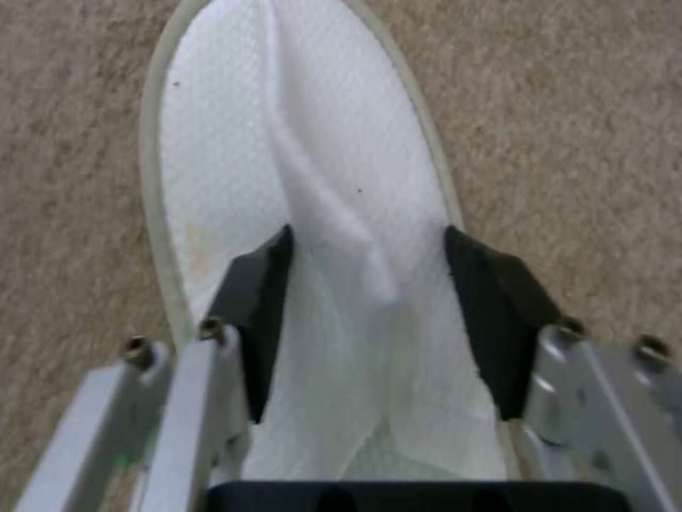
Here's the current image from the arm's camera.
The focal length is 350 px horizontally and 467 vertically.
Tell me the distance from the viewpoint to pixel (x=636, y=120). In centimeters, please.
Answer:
14.6
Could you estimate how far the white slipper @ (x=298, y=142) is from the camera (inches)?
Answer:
5.4
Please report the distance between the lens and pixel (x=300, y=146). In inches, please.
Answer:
5.4
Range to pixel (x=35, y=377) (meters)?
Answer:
0.129
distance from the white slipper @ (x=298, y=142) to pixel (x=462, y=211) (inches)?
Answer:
2.7
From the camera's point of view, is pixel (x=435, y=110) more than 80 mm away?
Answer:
yes
